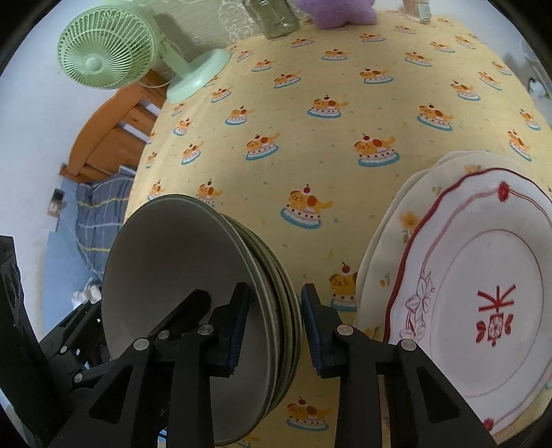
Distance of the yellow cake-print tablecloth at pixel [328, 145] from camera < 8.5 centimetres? No
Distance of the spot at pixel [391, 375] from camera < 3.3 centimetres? No
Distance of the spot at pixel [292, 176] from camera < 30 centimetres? Yes
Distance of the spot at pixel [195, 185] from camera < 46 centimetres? Yes
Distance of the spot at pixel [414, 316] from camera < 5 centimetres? No
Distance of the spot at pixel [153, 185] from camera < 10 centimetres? No
